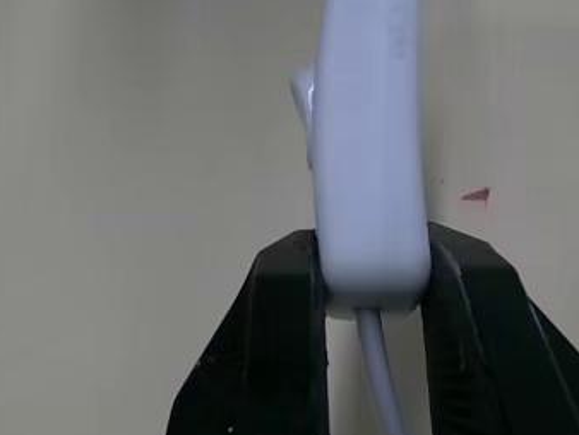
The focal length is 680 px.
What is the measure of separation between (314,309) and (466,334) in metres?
0.016

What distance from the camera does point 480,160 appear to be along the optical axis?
16.5 cm

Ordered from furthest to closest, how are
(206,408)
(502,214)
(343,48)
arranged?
(502,214), (343,48), (206,408)

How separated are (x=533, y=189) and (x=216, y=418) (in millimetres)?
120

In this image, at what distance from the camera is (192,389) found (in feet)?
0.227

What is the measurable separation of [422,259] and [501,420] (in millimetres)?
24

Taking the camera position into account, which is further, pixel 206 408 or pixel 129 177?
pixel 129 177

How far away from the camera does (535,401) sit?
6.4 centimetres

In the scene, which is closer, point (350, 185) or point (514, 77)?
point (350, 185)

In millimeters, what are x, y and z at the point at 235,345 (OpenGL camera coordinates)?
(-6, -13, -71)

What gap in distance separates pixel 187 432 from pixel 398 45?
57 mm

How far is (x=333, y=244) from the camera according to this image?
0.084 metres

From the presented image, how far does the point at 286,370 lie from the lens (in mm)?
68

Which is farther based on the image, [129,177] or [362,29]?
[129,177]

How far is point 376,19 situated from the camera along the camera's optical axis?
0.306 ft

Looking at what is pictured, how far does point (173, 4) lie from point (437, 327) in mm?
134

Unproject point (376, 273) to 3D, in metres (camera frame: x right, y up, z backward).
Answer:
(0.010, -0.007, -0.082)

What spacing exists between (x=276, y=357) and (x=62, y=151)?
119 millimetres

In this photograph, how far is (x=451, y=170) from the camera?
164 mm

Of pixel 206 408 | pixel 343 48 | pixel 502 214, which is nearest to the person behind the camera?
pixel 206 408

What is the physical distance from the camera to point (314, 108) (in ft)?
0.299

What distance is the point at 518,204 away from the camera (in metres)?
0.161

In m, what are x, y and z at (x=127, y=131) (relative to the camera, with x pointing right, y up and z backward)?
(-0.041, 0.022, -0.170)
